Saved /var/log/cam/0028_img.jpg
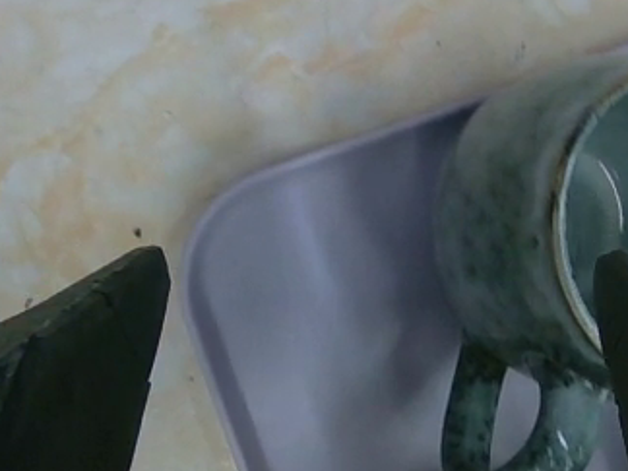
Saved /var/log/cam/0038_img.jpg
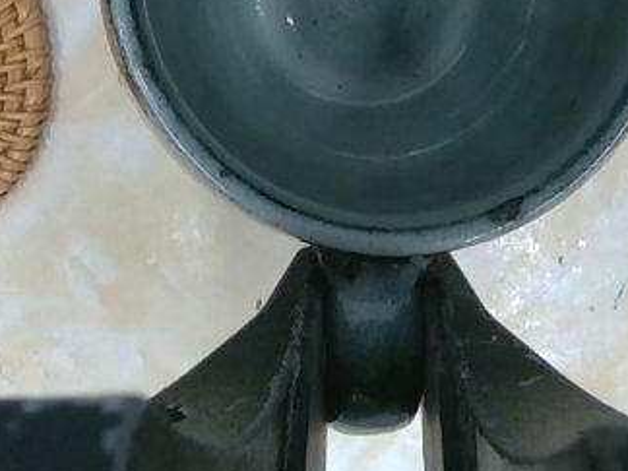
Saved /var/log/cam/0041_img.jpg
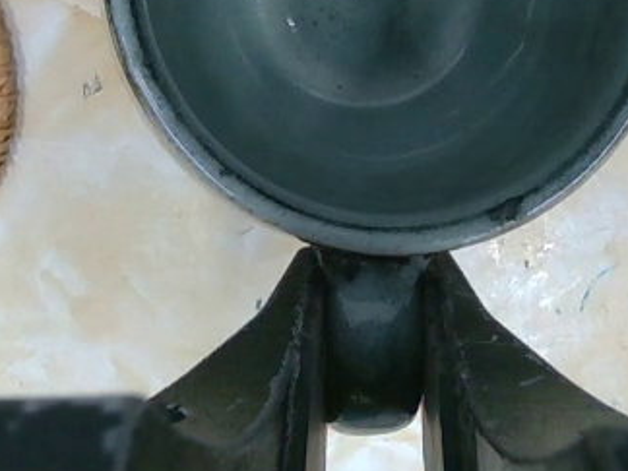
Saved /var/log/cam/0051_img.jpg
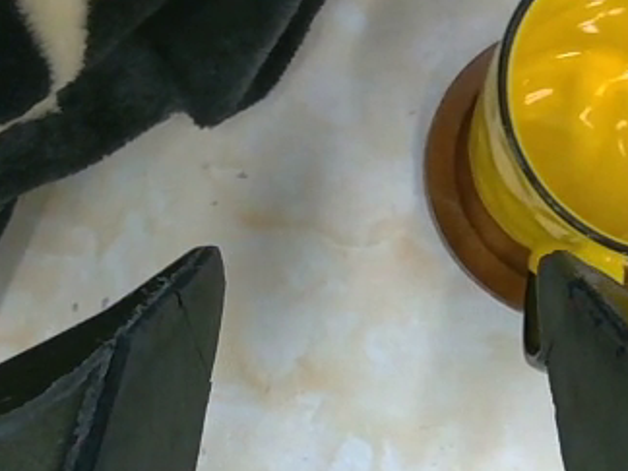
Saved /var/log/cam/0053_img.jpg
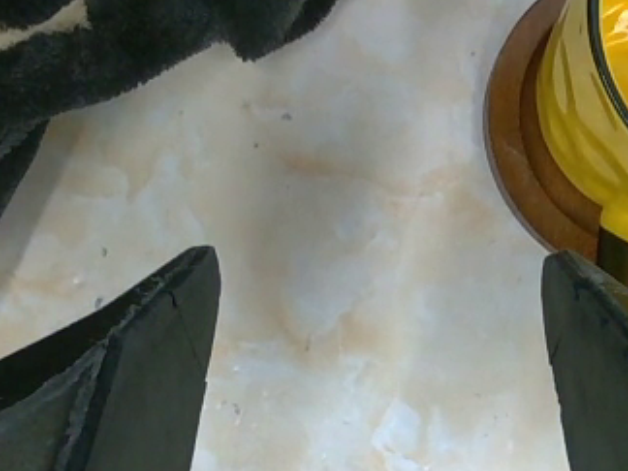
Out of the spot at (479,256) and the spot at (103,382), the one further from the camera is the spot at (479,256).
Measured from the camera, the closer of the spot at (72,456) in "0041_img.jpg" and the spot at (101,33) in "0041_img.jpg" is the spot at (72,456) in "0041_img.jpg".
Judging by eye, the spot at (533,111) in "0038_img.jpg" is 11.6 centimeters from the camera.
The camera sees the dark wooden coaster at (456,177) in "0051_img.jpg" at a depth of 26.8 centimeters.
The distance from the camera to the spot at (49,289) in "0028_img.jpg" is 23.3 centimeters.
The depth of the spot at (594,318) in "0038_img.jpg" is 21.9 centimeters.
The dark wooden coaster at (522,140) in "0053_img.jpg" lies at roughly 24.1 centimeters from the camera.
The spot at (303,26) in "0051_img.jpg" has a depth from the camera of 24.5 centimeters.
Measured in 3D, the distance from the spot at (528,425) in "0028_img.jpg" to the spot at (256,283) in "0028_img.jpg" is 10.3 centimeters.
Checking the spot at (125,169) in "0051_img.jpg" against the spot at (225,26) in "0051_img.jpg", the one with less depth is the spot at (225,26) in "0051_img.jpg".
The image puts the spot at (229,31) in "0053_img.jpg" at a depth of 21.7 centimeters.
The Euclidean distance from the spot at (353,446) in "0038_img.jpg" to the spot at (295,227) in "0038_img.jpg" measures 13.4 centimeters.
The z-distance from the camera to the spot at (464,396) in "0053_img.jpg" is 25.0 centimeters.
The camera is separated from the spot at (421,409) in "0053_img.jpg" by 25.1 centimeters.
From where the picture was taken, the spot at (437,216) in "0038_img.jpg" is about 11.0 centimeters away.
